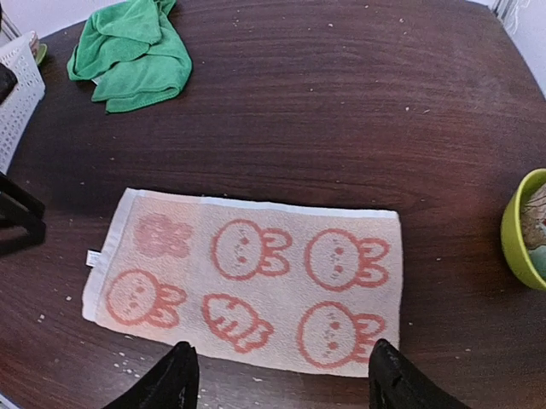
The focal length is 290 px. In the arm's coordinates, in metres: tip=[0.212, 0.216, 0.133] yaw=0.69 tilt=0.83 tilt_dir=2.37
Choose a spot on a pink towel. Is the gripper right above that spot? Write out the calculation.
Pink towel: at (266, 285)
Going straight down, the gripper lands at: (301, 337)
Error right in the picture ≈ -0.025 m
Error up in the picture ≈ 0.041 m
Picture right, in the arm's axes = (cos(yaw), sin(yaw)) = (cos(0.69), sin(0.69)) = (0.771, 0.637)
Picture up, in the arm's axes = (-sin(yaw), cos(yaw)) = (-0.637, 0.771)
Move = error right * picture right + error up * picture up = -0.025 * (0.771, 0.637) + 0.041 * (-0.637, 0.771) = (-0.045, 0.016) m
Goal = tip + move = (0.212, 0.216) + (-0.045, 0.016) = (0.167, 0.232) m
Length of the move = sqrt((-0.045)^2 + 0.016^2) = 0.048 m
Lined up (within 0.02 m)? 0.048 >= 0.02, so no
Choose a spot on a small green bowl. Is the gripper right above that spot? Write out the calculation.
Small green bowl: at (514, 250)
Going straight down, the gripper lands at: (301, 337)
Error right in the picture ≈ 0.179 m
Error up in the picture ≈ 0.046 m
Picture right, in the arm's axes = (cos(yaw), sin(yaw)) = (cos(0.69), sin(0.69)) = (0.771, 0.637)
Picture up, in the arm's axes = (-sin(yaw), cos(yaw)) = (-0.637, 0.771)
Move = error right * picture right + error up * picture up = 0.179 * (0.771, 0.637) + 0.046 * (-0.637, 0.771) = (0.109, 0.149) m
Goal = tip + move = (0.212, 0.216) + (0.109, 0.149) = (0.321, 0.365) m
Length of the move = sqrt(0.109^2 + 0.149^2) = 0.185 m
Lined up (within 0.02 m)? 0.185 >= 0.02, so no
